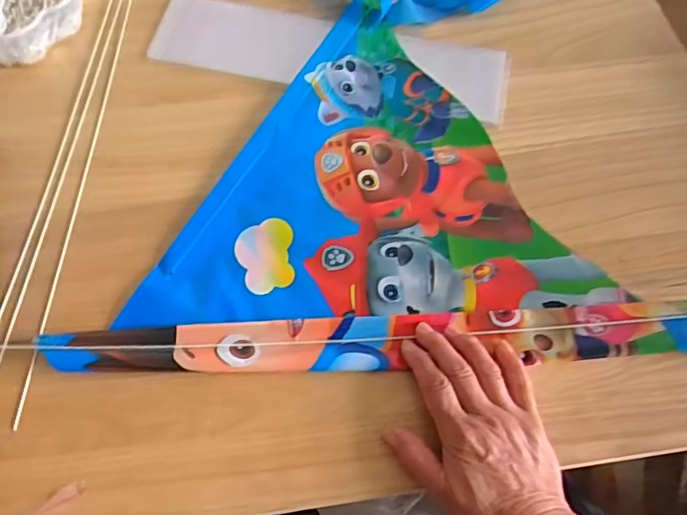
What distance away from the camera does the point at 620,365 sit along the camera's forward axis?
44.0cm

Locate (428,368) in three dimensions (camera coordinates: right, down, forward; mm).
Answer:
(61, 82, 406)

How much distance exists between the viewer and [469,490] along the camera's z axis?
363 millimetres

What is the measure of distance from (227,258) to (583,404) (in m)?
0.30

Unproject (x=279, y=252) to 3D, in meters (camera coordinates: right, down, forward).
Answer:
(-0.056, -0.004, 0.459)

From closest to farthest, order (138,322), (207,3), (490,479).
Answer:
(490,479), (138,322), (207,3)

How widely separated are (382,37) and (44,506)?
518mm

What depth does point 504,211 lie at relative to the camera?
0.50m

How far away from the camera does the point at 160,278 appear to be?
433 mm

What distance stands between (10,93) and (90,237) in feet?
0.62

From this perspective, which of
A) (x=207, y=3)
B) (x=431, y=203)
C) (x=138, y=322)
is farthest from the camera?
(x=207, y=3)

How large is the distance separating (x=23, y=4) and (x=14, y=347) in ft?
1.19

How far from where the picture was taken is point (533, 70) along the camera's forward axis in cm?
57.6

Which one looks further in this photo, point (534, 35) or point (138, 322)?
point (534, 35)

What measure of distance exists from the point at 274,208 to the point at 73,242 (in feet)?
0.58

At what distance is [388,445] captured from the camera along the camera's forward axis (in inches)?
15.57

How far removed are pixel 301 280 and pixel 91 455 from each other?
0.682 feet

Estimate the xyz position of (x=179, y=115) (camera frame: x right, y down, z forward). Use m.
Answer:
(-0.161, -0.138, 0.517)

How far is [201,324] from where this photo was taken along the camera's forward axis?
0.42m

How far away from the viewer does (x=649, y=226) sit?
51.9cm

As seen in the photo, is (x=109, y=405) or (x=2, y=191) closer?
(x=109, y=405)

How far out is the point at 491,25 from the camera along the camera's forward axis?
0.60 m

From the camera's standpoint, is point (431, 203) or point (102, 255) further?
point (431, 203)
